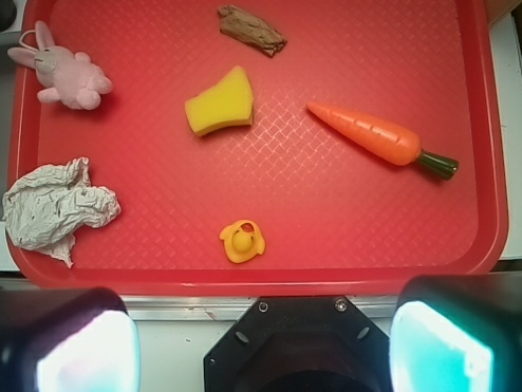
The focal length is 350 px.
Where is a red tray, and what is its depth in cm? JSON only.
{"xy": [249, 274], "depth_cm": 31.0}
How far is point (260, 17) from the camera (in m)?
0.339
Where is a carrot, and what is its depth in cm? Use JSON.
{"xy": [369, 135], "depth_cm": 30.5}
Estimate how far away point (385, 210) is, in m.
0.320
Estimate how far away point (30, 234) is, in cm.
30.2
